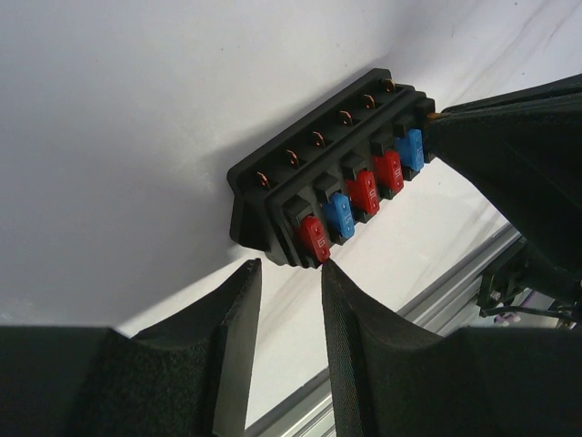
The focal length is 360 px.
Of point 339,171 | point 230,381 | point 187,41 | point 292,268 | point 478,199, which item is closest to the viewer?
point 230,381

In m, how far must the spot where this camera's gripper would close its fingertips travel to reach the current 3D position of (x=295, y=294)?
0.045

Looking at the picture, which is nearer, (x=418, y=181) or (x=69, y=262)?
(x=69, y=262)

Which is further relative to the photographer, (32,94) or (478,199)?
(478,199)

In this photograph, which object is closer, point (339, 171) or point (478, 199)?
point (339, 171)

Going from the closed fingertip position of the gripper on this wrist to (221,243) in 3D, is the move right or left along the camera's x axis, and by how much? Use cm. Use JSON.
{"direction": "left", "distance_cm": 2.3}

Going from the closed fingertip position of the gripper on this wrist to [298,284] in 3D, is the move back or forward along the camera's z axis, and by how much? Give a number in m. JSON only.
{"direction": "forward", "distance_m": 0.039}

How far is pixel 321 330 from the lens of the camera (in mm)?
217

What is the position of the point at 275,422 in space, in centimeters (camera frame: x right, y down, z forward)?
(-1.0, 12.6, 22.1)

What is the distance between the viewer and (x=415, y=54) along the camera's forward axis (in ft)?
0.602

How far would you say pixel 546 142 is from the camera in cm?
11.6

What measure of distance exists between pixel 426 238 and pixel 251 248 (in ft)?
0.525

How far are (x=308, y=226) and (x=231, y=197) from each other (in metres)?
0.038

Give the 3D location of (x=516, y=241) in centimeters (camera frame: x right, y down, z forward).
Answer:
(25.9, 2.5, 40.6)

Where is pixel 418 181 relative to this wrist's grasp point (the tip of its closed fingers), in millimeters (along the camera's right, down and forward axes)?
(88, -43, 79)

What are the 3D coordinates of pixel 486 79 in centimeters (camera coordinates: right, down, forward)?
(13.4, -9.6, 24.2)

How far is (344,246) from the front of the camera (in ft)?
0.662

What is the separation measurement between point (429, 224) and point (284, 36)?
18.0 cm

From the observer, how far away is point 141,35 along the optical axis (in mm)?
103

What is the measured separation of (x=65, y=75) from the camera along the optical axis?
9.6 cm

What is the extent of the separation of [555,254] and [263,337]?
0.437 ft

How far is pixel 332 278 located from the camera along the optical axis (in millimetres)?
119

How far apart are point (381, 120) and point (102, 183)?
106 millimetres

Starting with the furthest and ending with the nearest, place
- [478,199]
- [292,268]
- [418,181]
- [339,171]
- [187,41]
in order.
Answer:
[478,199]
[418,181]
[292,268]
[339,171]
[187,41]

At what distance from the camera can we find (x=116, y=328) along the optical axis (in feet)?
0.429

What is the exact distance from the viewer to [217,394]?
65 millimetres

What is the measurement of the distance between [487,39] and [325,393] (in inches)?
10.10
